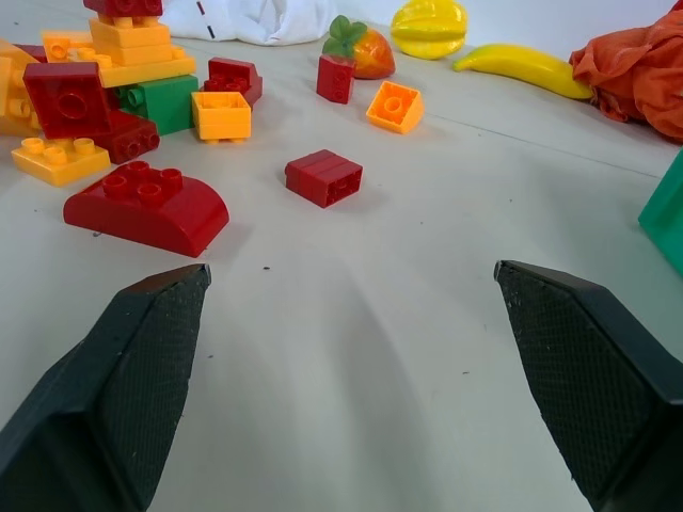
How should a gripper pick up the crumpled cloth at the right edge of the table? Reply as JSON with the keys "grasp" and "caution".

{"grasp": "pinch a raised fold from above and lift slowly", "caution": "avoid catching the fruit-shaped object beside it"}

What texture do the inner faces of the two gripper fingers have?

A fine, grid-like texture

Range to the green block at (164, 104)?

approximately 10.0 inches

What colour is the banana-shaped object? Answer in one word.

Yellow

